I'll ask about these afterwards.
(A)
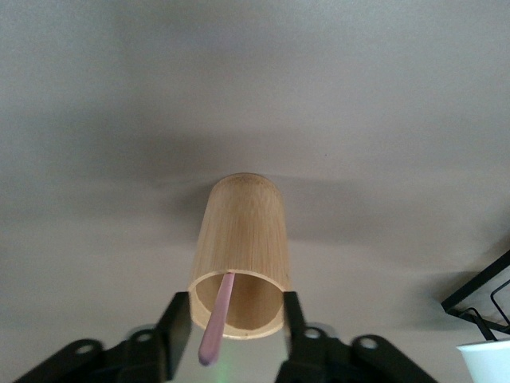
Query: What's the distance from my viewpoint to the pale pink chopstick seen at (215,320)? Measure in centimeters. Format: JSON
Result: {"answer_cm": 14.3}
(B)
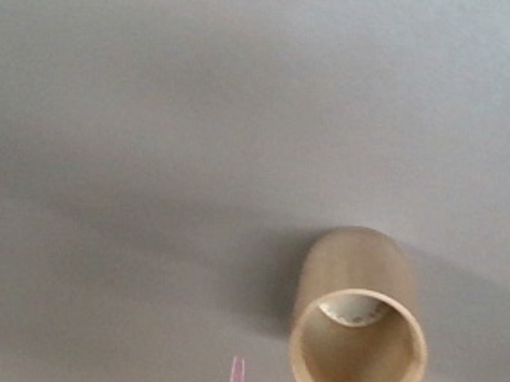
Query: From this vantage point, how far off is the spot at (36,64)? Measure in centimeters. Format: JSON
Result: {"answer_cm": 50.4}
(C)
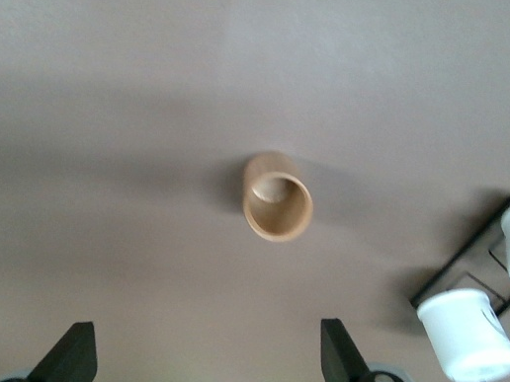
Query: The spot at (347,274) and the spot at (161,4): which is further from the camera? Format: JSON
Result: {"answer": "spot at (347,274)"}
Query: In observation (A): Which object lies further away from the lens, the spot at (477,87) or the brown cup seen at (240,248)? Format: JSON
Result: {"answer": "spot at (477,87)"}
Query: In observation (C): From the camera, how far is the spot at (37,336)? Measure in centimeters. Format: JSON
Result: {"answer_cm": 64.6}
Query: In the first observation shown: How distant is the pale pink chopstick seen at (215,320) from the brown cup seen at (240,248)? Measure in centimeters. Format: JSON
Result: {"answer_cm": 7.9}
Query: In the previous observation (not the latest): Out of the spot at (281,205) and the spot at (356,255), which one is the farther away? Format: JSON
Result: {"answer": "spot at (281,205)"}
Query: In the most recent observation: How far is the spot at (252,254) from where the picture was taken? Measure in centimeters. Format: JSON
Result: {"answer_cm": 60.1}
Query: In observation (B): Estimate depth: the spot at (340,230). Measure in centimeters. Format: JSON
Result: {"answer_cm": 49.9}
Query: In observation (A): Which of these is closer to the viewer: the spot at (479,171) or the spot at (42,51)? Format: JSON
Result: {"answer": "spot at (42,51)"}
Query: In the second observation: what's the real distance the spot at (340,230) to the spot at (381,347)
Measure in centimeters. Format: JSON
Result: {"answer_cm": 9.0}
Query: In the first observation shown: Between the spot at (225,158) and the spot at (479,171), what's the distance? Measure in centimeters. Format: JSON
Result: {"answer_cm": 25.0}
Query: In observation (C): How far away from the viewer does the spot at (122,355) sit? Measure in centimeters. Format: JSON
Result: {"answer_cm": 66.1}
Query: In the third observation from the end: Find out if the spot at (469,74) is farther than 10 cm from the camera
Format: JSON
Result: {"answer": true}
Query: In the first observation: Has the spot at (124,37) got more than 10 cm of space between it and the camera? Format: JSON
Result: {"answer": true}
